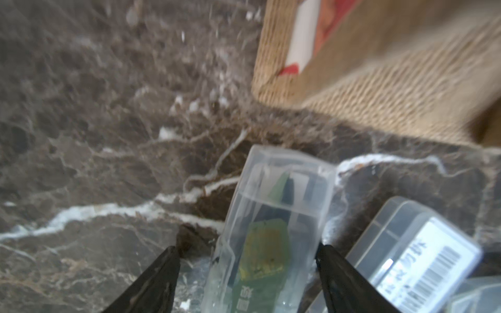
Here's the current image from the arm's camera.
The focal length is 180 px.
> How far is the marble from me, looking through this camera? (Unit: cm) Format: JSON
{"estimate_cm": 8.9}
> Do I correct left or right to get aligned with the marble? Format: JSON
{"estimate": "left"}
